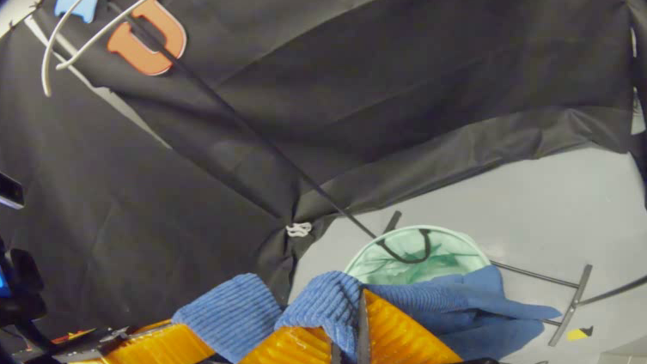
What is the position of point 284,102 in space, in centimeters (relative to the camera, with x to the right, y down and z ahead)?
(-13.6, -31.0, 90.7)

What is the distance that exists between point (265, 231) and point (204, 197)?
422 mm

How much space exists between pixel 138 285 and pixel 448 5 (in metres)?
1.477

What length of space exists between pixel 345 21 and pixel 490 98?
1.975ft

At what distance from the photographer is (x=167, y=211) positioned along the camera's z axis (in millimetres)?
1006

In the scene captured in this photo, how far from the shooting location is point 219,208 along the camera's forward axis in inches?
48.05

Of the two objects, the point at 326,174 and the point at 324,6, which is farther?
the point at 326,174

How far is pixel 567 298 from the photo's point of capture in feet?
1.804

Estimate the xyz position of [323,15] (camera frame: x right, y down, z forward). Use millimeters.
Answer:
(-11, -521, 632)

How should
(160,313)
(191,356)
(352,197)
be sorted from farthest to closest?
(352,197)
(160,313)
(191,356)

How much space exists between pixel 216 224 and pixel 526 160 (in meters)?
1.461

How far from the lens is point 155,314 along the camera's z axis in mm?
836

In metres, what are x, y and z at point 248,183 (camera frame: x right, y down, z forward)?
(-0.360, 0.006, 1.288)

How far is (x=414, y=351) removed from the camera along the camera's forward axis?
0.082 metres

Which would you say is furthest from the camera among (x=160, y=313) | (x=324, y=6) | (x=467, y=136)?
(x=467, y=136)

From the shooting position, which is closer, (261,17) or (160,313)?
(261,17)

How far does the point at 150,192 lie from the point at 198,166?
10.29 inches

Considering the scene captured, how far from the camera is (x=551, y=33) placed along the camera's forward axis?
1.663 ft

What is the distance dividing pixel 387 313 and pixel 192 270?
1.158 m

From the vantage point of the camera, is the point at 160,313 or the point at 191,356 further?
the point at 160,313

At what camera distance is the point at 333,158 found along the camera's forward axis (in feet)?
3.852

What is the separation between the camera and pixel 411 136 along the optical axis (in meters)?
1.047

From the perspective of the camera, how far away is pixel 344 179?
4.441 feet
